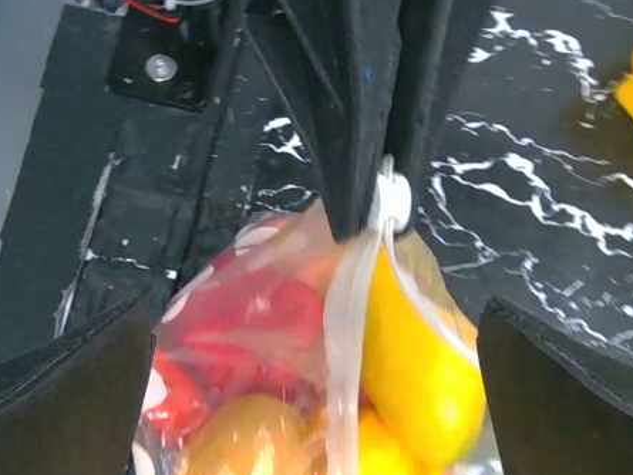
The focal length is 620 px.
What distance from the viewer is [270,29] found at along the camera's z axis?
0.600 feet

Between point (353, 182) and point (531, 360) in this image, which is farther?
point (353, 182)

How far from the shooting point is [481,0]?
0.508 ft

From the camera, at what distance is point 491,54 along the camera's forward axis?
460 mm

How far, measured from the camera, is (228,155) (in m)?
0.431

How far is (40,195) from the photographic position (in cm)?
40.8

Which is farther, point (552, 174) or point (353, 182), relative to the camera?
point (552, 174)

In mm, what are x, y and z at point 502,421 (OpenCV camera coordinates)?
(40, 39, 131)

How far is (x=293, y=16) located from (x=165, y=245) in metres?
0.272

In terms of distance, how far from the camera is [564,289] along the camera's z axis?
43.6 cm

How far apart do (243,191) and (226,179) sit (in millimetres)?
14

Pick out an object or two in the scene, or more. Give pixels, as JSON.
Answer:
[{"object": "zipper strip", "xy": [344, 336]}]

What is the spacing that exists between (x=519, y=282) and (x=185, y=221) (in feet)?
0.776

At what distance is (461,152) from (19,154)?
306 mm

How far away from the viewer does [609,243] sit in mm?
445

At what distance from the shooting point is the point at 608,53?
0.471 metres

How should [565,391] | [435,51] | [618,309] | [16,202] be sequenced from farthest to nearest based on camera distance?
1. [618,309]
2. [16,202]
3. [435,51]
4. [565,391]

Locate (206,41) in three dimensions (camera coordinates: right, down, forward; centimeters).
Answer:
(-7.7, -13.9, 43.5)
